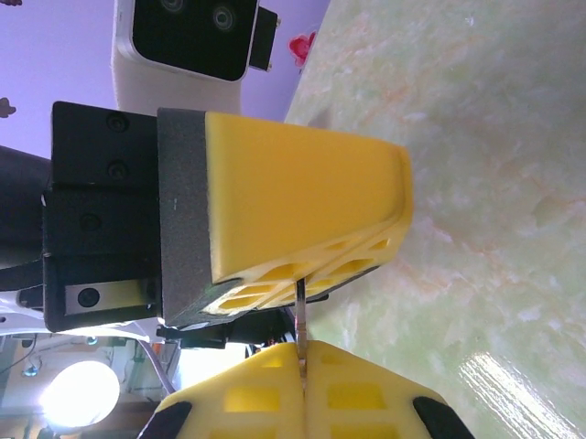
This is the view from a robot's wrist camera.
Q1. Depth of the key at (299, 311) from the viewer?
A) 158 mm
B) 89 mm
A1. B) 89 mm

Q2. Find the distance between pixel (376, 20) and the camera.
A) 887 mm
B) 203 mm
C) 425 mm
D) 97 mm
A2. C) 425 mm

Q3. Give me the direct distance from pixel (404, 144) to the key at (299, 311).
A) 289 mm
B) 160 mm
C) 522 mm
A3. A) 289 mm

